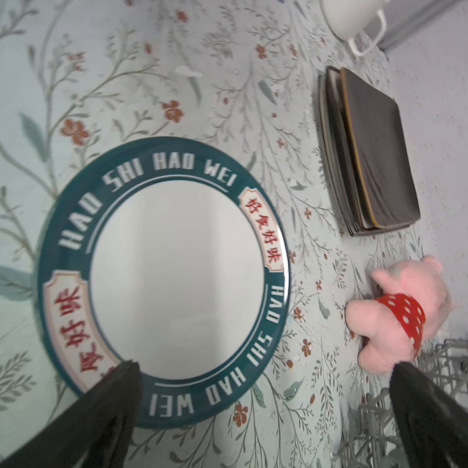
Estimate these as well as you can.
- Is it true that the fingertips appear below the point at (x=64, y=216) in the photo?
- yes
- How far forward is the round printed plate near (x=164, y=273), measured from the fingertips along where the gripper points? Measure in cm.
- approx. 9.3 cm
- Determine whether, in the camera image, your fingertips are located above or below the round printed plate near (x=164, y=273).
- below
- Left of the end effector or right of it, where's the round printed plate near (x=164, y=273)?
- left
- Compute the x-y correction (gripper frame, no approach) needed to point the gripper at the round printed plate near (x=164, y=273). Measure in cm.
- 7.2 cm left and 2.5 cm down
